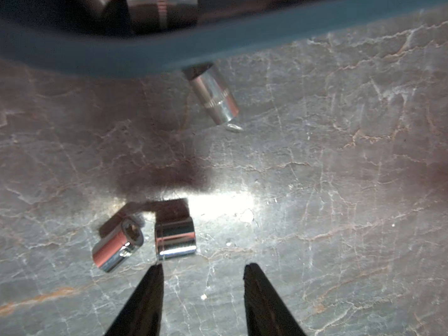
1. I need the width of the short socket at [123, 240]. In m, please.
Just about 0.015 m.
